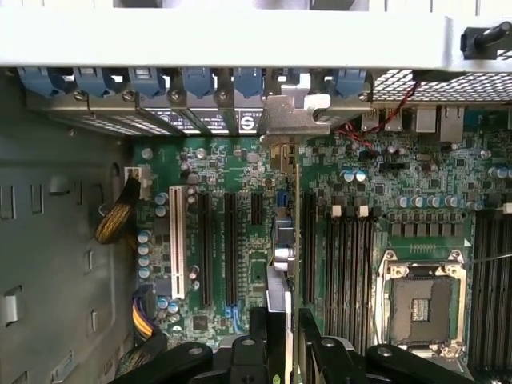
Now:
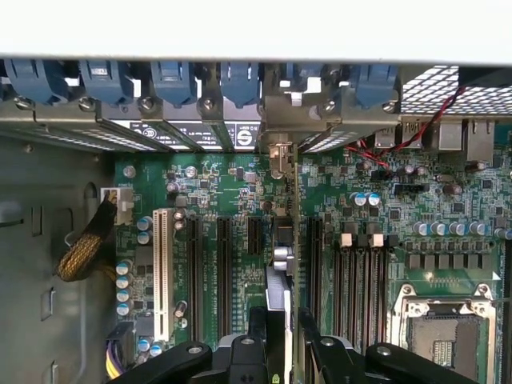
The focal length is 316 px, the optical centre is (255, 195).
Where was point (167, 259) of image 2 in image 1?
[182, 229]
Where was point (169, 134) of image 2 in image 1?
[186, 120]
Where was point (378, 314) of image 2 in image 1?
[364, 276]
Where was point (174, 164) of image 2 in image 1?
[186, 146]
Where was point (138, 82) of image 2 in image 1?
[168, 78]
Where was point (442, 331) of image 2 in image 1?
[420, 290]
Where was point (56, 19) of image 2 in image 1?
[128, 41]
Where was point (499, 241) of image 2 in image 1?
[470, 212]
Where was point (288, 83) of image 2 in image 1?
[284, 78]
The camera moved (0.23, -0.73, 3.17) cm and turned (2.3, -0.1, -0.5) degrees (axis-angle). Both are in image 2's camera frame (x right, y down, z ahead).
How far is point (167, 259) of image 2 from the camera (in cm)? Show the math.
Same point in image 1: (182, 229)
Lens distortion: small
Corrected for the turn = (182, 229) rotated by (-2.3, 0.1, 0.5) degrees = (182, 241)
Disparity in y = 241 - 259 = -18 px
Pixels from centre = 241 - 195 = 46 px
Depth = (focal length · move down - pixels from centre · move ahead) / disparity = (316 · (-0.73) - 46 · 3.17) / (-18) = (-230.68 - 145.82) / (-18) = -376.5 / (-18) = 20.9 cm
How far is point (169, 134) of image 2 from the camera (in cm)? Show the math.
Same point in image 1: (186, 120)
Lens distortion: small
Corrected for the turn = (186, 120) rotated by (-2.3, 0.1, 0.5) degrees = (188, 133)
Disparity in x = 188 - 169 = 19 px
Pixels from centre = 188 - 255 = -67 px
Depth = (focal length · move right - pixels from centre · move ahead) / disparity = (316 · 0.23 - (-67) · 3.17) / 19 = (72.68 - (-212.39)) / 19 = 285.07 / 19 = 15.0 cm
